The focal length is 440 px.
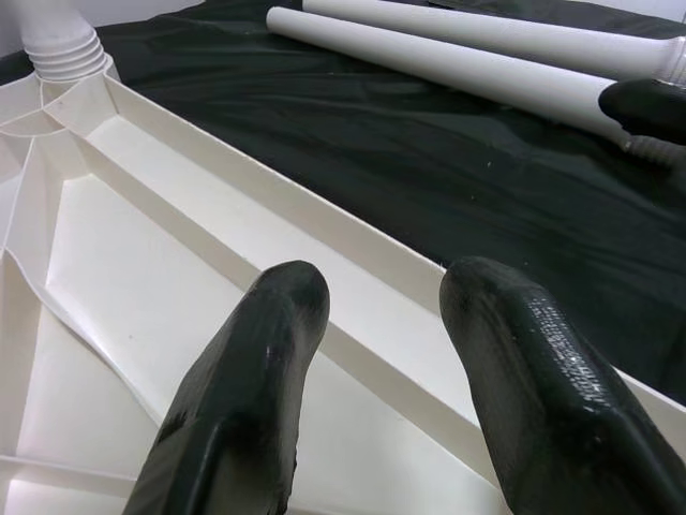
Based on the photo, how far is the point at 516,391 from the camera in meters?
0.064

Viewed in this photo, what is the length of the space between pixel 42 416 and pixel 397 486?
0.456ft

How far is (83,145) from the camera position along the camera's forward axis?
0.909 feet

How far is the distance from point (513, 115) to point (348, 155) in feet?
0.488

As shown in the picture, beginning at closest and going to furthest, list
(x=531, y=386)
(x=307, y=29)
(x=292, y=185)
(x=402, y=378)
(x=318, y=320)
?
(x=531, y=386)
(x=318, y=320)
(x=402, y=378)
(x=292, y=185)
(x=307, y=29)

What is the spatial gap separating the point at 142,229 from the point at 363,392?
17.1cm

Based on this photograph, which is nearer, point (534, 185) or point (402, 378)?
point (402, 378)

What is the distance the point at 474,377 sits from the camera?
3.27 inches

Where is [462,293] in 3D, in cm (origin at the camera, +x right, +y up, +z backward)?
(2.3, -0.7, -8.7)

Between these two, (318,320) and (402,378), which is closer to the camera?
(318,320)

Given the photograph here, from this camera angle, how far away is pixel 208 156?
0.885 ft

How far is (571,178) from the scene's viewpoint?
0.284 meters

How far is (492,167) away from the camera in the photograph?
29.6 cm

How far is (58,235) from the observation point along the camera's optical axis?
0.254 metres

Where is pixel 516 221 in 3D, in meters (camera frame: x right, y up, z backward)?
(0.099, 0.021, -0.254)

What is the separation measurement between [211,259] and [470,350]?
0.551ft

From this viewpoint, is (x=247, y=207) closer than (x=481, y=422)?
No

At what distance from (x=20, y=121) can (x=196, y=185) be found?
0.391 feet

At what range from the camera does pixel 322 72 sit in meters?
0.426

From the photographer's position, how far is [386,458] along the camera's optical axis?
157 millimetres

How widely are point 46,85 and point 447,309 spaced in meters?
0.348

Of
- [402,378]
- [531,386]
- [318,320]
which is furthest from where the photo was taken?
[402,378]

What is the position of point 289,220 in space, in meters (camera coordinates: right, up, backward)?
(-0.032, 0.020, -0.242)
